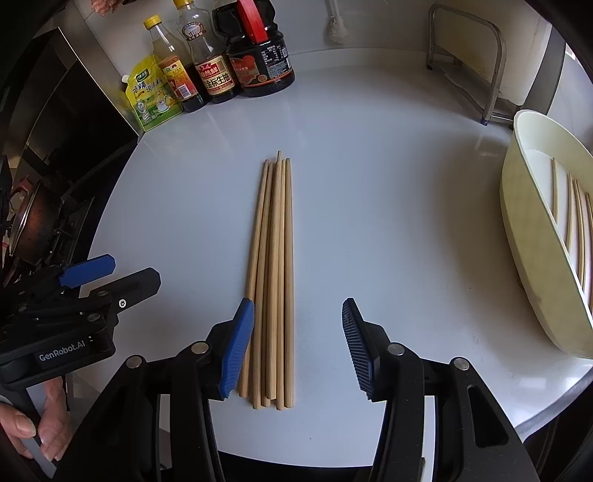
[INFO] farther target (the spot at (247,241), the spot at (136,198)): spot at (136,198)
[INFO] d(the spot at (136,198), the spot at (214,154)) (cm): 15.1
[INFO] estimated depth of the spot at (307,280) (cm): 18.2
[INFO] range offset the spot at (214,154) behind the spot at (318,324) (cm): 11.5
